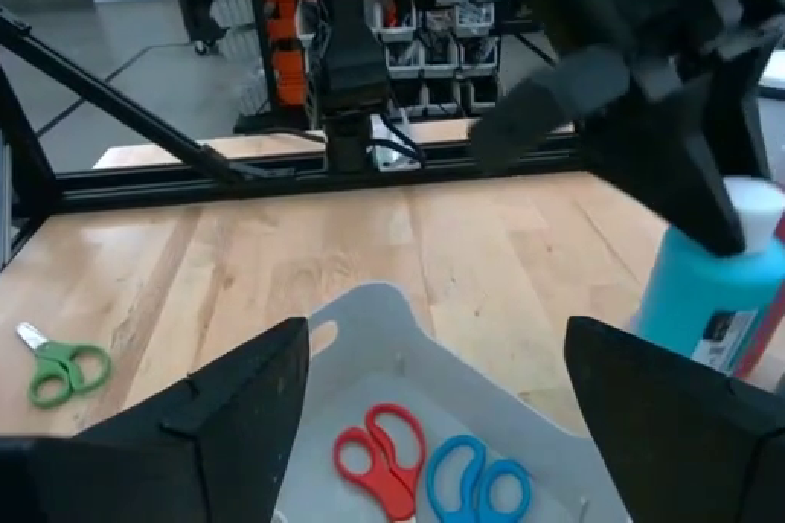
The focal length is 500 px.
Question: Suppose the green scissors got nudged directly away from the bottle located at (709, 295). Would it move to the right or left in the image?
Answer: left

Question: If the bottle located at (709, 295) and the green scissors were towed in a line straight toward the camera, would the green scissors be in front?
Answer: no

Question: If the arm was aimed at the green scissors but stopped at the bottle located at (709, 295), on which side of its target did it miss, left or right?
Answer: right

